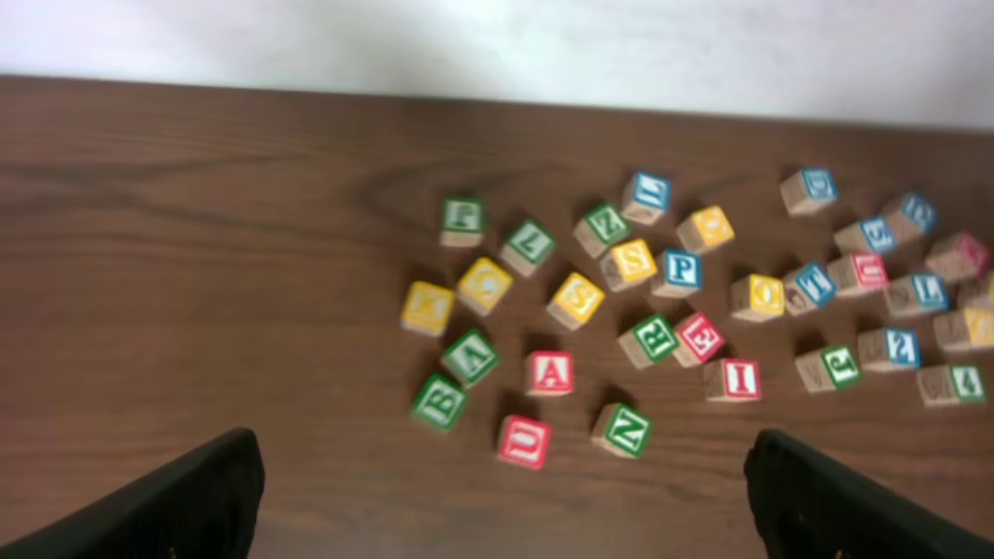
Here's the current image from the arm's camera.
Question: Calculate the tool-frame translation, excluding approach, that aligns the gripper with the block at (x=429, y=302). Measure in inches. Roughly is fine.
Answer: 2 inches to the left, then 4 inches down

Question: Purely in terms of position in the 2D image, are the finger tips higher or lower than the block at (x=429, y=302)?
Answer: lower

